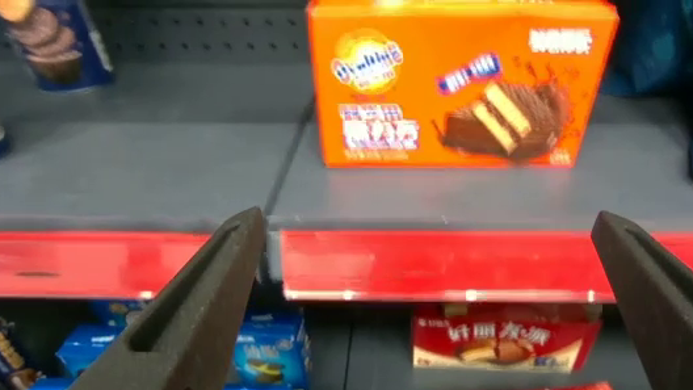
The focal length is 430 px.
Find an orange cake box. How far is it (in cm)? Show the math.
Position in the image: (457, 79)
Opposite edges: (315, 83), (599, 83)
Apparent size = 599 − 315 = 284 px
Real size ≈ 17.2 cm
Depth = focal length × real size / apparent size = 430 × 17.2 / 284 = 26.0 cm
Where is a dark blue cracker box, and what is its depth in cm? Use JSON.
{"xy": [273, 343], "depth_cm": 53.3}
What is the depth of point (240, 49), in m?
0.46
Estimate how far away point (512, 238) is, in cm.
24.5
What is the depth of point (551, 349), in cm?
56.5
